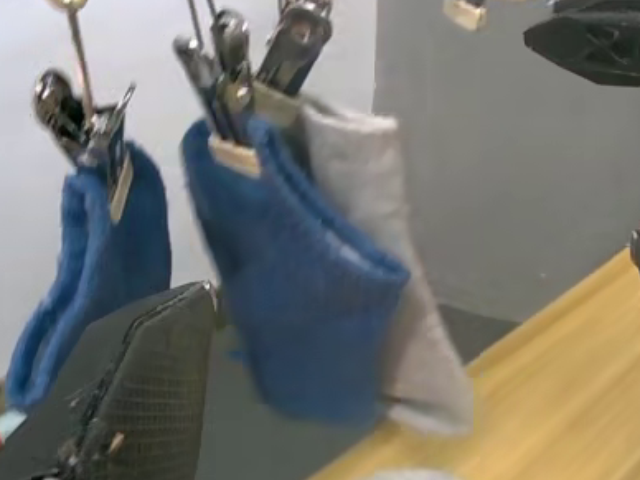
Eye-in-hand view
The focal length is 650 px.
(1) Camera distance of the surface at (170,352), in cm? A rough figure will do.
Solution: 9 cm
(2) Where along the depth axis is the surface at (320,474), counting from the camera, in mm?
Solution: 350 mm
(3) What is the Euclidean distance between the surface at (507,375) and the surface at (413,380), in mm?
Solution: 78 mm
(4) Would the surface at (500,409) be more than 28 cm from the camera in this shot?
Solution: yep
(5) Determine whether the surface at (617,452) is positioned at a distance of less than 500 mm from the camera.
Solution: yep
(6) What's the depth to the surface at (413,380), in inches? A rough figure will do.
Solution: 14 in
